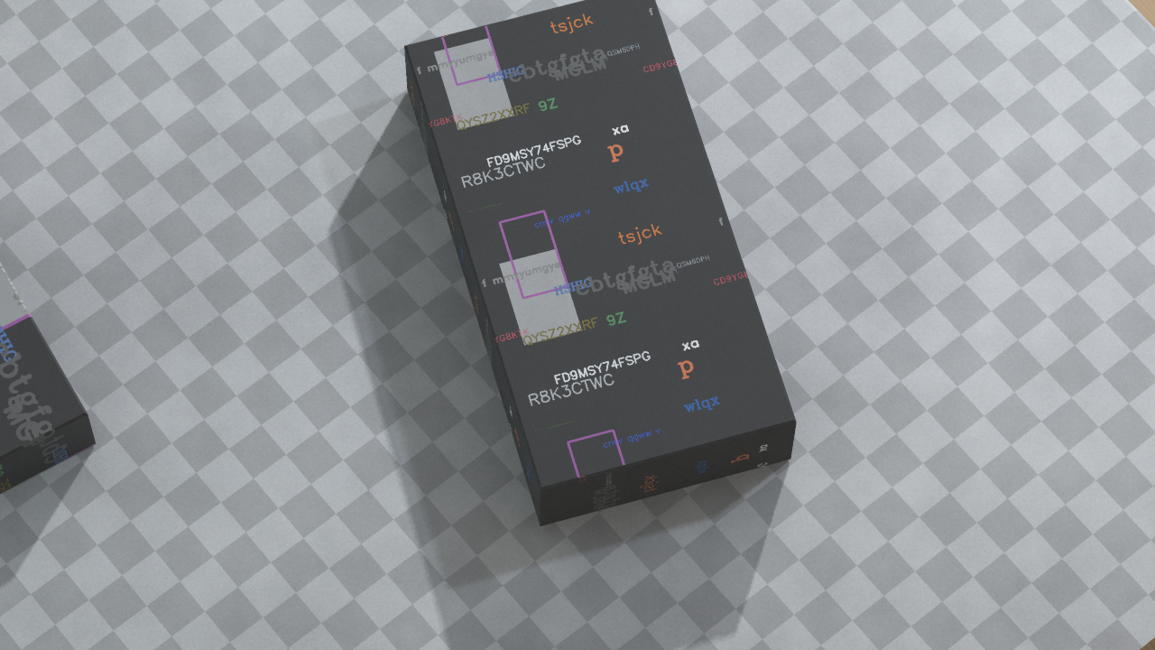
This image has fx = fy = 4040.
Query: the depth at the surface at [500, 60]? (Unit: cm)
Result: Approximately 141 centimetres
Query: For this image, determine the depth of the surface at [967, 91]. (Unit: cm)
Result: Approximately 144 centimetres
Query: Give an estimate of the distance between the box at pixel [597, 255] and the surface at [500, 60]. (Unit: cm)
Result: Approximately 8 centimetres
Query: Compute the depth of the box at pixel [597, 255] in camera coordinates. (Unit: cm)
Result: Approximately 138 centimetres
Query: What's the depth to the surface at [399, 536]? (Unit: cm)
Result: Approximately 138 centimetres
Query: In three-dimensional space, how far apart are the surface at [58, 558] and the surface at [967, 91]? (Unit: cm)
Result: Approximately 36 centimetres
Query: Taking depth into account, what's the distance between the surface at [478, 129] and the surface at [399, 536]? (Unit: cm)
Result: Approximately 14 centimetres
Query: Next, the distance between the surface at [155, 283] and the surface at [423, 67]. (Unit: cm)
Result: Approximately 12 centimetres
